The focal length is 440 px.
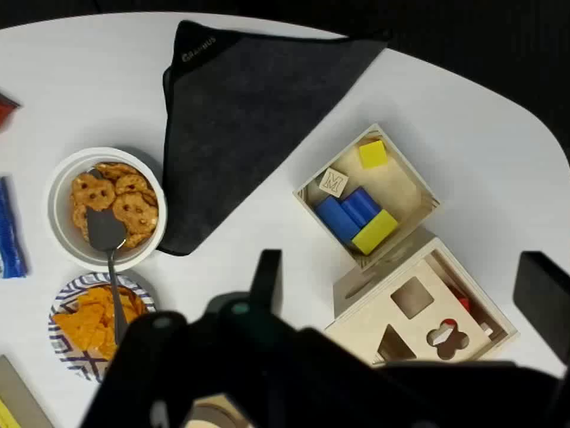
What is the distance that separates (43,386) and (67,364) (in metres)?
0.082

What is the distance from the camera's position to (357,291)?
490 mm

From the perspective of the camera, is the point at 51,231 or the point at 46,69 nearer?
the point at 51,231

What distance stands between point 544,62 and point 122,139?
4.045ft

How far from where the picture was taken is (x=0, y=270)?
2.057ft

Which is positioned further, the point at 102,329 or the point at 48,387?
the point at 48,387

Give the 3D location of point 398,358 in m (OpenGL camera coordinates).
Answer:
(0.126, -0.162, -0.478)

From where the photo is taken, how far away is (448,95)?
0.560m

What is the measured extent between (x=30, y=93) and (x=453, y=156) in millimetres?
575

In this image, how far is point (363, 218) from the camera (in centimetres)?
55.2

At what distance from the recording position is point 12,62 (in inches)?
24.12

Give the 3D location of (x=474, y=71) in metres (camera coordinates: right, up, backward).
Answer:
(0.571, 0.430, -1.277)

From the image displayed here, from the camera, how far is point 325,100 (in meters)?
0.567

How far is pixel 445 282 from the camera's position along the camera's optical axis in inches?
22.37

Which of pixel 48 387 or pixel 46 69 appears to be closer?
pixel 46 69

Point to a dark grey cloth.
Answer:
[252,131]

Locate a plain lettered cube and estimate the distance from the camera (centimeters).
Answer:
(333, 182), 55.4 centimeters

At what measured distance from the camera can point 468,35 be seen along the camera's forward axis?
126.5 centimetres

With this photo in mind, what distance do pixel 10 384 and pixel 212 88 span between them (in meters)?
0.505
